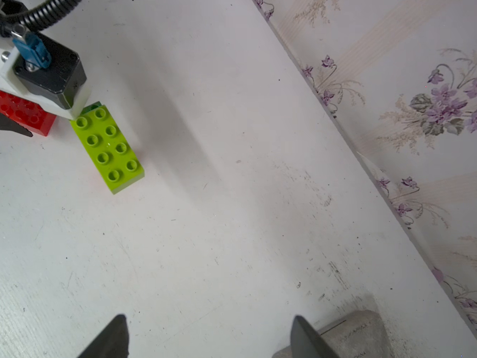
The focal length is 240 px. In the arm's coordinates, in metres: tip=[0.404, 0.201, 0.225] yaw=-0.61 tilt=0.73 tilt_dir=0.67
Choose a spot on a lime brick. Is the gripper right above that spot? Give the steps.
Lime brick: at (98, 132)
Going straight down, the gripper lands at: (161, 278)
Gap right in the image ≈ -0.068 m
Gap up in the image ≈ 0.122 m
Image right, in the arm's axes = (cos(yaw), sin(yaw)) = (cos(-0.61), sin(-0.61)) = (0.820, -0.573)
Image up, in the arm's axes = (-sin(yaw), cos(yaw)) = (0.573, 0.820)
Move = gap right · image right + gap up · image up = -0.068 · (0.820, -0.573) + 0.122 · (0.573, 0.820) = (0.014, 0.139) m
Target = tip + move = (0.404, 0.201) + (0.014, 0.139) = (0.418, 0.340) m
Distance to move = √(0.014² + 0.139²) = 0.140 m
Lined up (within 0.02 m)? 0.140 ≥ 0.02, so no
